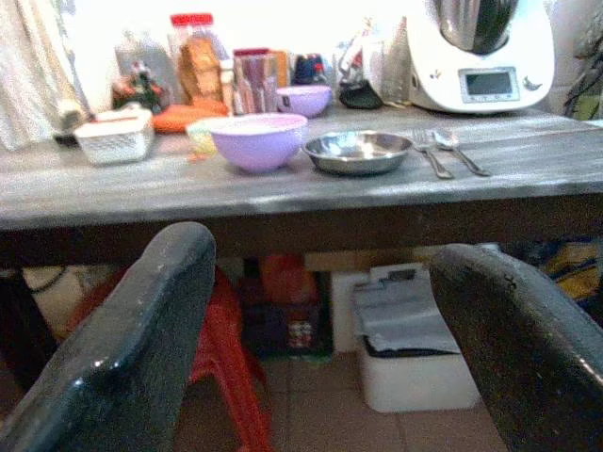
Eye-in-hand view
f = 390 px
Operator: When you look at this photo, can you tell me which of the two, the spot at pixel <347, 298> or the spot at pixel <486, 62>, is positioned farther away from the camera that took it?
Robot: The spot at pixel <347, 298>
Operator: Please tell me the depth of the spot at pixel <104, 85> as seen from the camera.
Robot: 104.2 cm
Operator: Estimate the true distance between the spot at pixel <104, 85> and the spot at pixel <316, 330>.
Robot: 91.7 cm
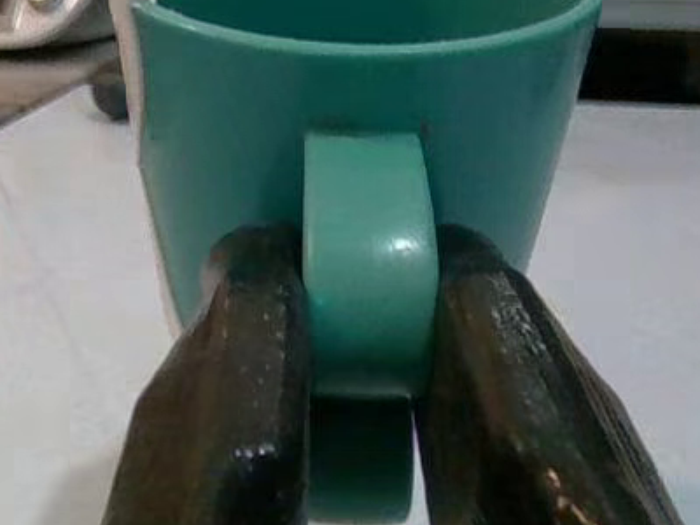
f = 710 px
Operator: When you look at this photo, can you tell me which of the two, the spot at pixel <510, 357> or the spot at pixel <496, 132>, is positioned farther away from the camera that took it?
Robot: The spot at pixel <496, 132>
Operator: Please tell me the depth of the spot at pixel <508, 307> as seen from the camera.
Robot: 7.2 cm
Operator: Estimate the true distance between the spot at pixel <510, 357> and the spot at pixel <378, 67>.
Robot: 3.9 cm
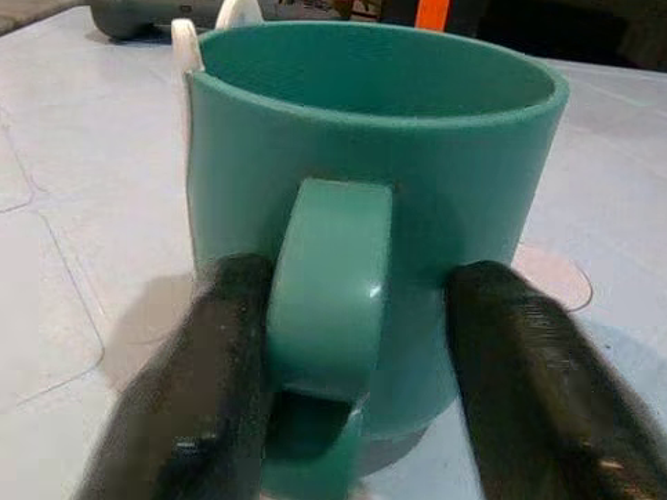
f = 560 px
Operator: When you look at this photo, can you tell me which of the two, the spot at pixel <279, 62> or the spot at pixel <20, 176>, is positioned farther away from the camera that took it?
Robot: The spot at pixel <20, 176>
Operator: Please tell me the depth of the spot at pixel <249, 151> as seen from the camera.
Robot: 9.8 cm
Operator: Estimate the true distance between the spot at pixel <623, 332> and the spot at pixel <485, 234>.
Robot: 13.2 cm
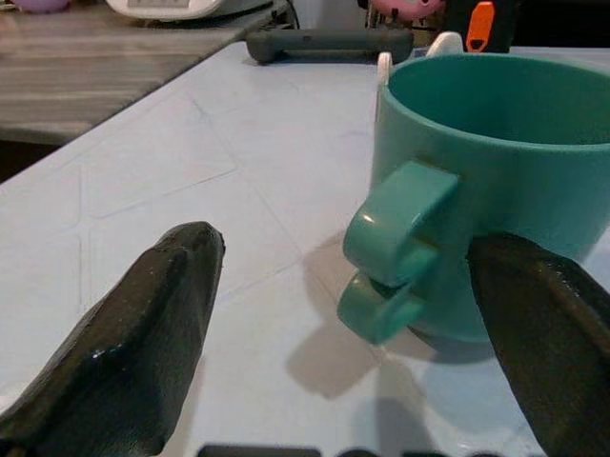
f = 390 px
Operator: When you look at this photo, can you tell me which of the two, the spot at pixel <45, 125> or the spot at pixel <230, 422>, is positioned farther away from the camera that took it?
Robot: The spot at pixel <45, 125>
Operator: Please tell me the depth of the spot at pixel <318, 399> as seen from the camera.
Robot: 14.2 cm
Operator: Estimate the true distance between the spot at pixel <318, 399> and the spot at pixel <468, 30>.
Robot: 43.2 cm
